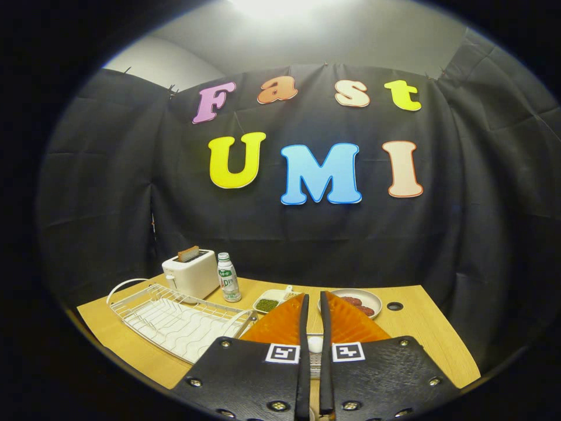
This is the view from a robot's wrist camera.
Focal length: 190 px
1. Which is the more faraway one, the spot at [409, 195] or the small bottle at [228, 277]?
The spot at [409, 195]
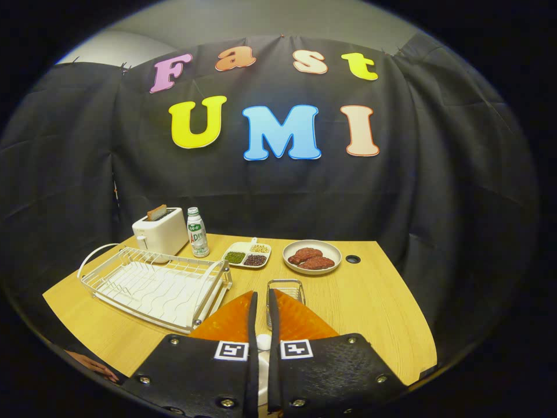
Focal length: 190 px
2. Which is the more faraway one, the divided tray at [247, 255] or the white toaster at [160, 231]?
The divided tray
